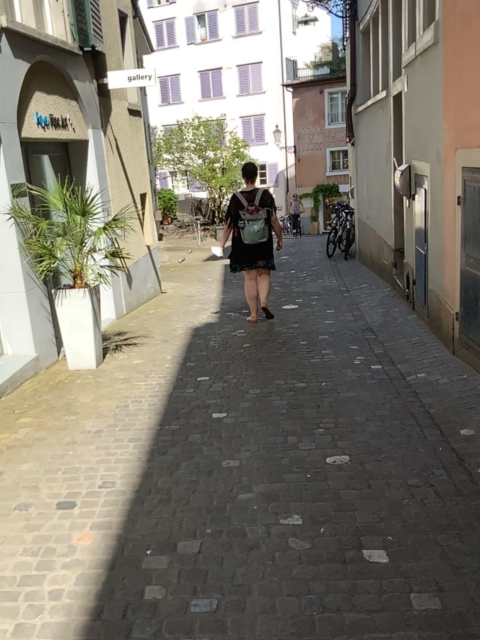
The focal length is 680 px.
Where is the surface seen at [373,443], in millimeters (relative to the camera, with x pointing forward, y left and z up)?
(3716, -728, -677)

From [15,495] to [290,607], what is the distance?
1.58 meters

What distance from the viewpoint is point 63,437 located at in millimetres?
4013

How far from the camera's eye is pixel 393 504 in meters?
3.00

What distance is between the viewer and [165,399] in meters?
4.70

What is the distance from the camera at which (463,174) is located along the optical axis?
468cm

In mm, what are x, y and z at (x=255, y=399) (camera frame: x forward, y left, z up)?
(4633, -105, -541)

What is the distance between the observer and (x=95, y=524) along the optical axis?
2.93m

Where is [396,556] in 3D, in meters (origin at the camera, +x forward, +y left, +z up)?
(2.59, -0.60, -0.90)

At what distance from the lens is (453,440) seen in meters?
3.67

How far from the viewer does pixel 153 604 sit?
7.71ft

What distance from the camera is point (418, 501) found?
3.02 meters

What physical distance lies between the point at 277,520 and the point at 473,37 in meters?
3.11

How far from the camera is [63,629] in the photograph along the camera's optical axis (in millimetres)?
2226

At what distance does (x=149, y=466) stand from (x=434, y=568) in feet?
5.20
